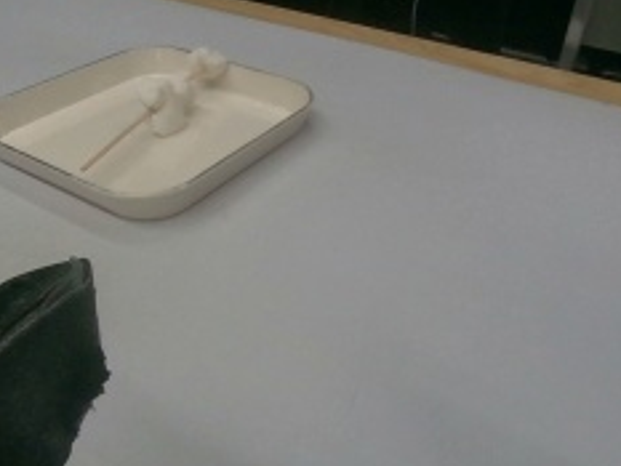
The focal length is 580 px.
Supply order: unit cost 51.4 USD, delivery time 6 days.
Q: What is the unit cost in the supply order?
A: 51.4 USD
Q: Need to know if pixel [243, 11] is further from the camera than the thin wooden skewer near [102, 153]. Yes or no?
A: Yes.
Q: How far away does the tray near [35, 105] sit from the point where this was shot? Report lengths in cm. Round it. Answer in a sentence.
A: The tray near [35, 105] lies at roughly 35 cm from the camera.
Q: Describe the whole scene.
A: A shallow cream tray with a dark rim sits on a pale grey surface, holding some white fluffy pieces and a thin stick. A dark green, rough-edged object pokes in at the lower left. A wooden edge runs along the top, with a dark area beyond it.
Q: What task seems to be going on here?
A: A gripper or robot arm may be about to handle the white fluffy items on the tray, though no action is clearly under way.
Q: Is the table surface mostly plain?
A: Yes, mostly plain.
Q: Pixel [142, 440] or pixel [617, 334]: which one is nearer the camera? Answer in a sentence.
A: Comparing pixel [142, 440] and pixel [617, 334], the smaller distance from the camera belongs to pixel [142, 440].
